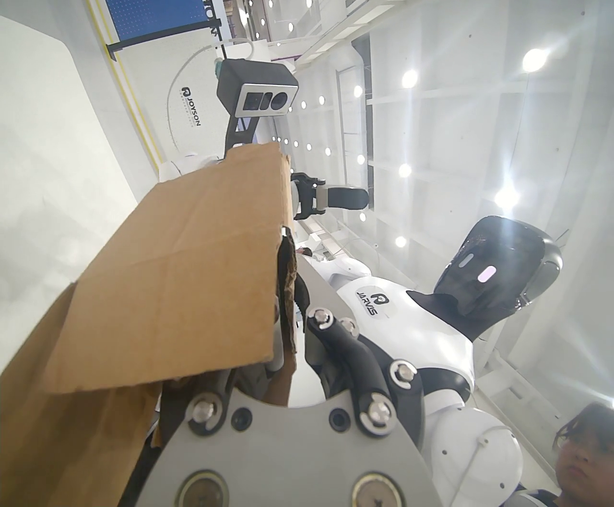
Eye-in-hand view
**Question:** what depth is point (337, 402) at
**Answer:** roughly 0.06 m

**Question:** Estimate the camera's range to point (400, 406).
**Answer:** roughly 0.06 m

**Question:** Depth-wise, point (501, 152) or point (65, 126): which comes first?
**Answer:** point (65, 126)

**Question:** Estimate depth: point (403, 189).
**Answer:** roughly 4.89 m

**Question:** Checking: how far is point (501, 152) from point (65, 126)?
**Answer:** roughly 4.88 m

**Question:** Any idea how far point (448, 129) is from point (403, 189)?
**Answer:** roughly 1.35 m

